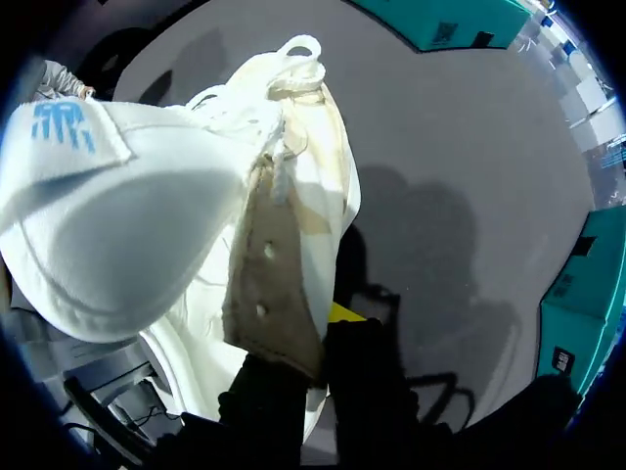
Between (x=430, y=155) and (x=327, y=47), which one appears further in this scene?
(x=327, y=47)

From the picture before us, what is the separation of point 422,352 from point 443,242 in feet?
0.397

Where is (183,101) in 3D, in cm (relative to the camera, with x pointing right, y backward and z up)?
(-20.9, -23.0, 19.3)

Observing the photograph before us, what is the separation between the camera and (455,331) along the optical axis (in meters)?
0.167

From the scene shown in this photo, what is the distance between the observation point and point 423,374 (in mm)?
168

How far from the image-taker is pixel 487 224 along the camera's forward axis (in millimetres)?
169

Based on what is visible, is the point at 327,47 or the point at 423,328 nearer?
the point at 423,328

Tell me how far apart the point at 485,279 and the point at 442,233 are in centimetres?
8.1

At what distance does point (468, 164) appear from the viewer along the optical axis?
0.175m

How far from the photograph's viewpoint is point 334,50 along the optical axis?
0.665ft

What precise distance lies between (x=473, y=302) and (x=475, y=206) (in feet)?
0.340

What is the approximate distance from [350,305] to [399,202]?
4.27 inches

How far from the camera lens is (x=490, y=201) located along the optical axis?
169mm

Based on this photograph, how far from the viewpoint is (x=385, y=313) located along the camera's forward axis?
180 mm

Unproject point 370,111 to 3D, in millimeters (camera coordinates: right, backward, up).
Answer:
(56, -192, 122)

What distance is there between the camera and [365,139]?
19.2cm
